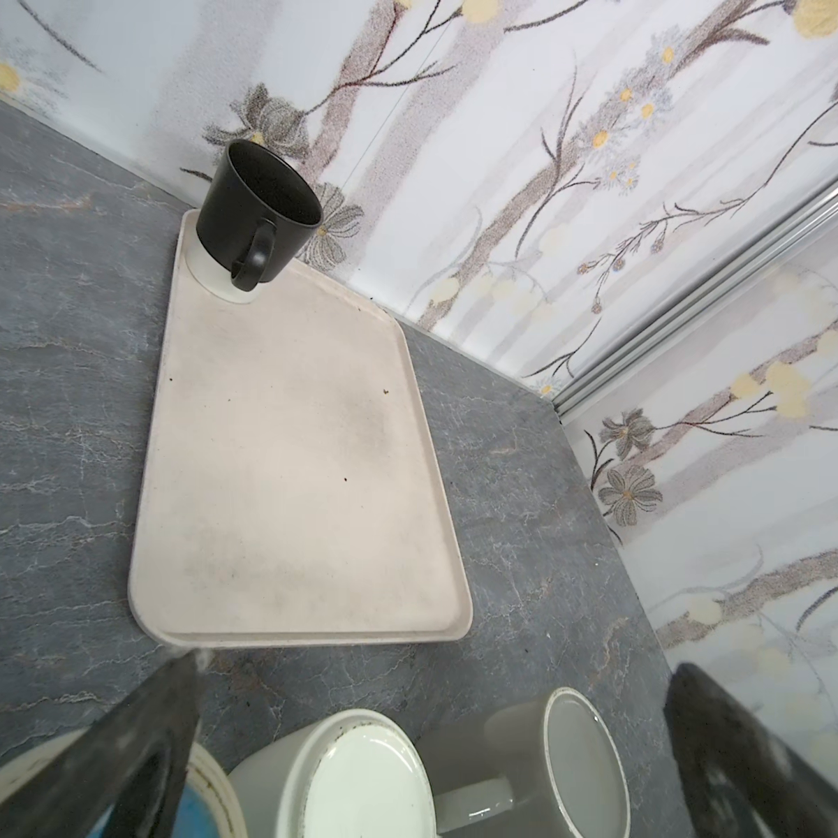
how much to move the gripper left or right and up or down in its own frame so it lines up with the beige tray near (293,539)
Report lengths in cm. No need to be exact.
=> left 10 centimeters, then down 14 centimeters
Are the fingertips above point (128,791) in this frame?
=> yes
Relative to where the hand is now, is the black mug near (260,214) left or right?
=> left
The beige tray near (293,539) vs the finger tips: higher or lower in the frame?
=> higher
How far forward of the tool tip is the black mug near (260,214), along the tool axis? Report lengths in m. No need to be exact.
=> 0.32 meters
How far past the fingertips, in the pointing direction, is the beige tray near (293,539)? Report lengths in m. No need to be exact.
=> 0.20 meters
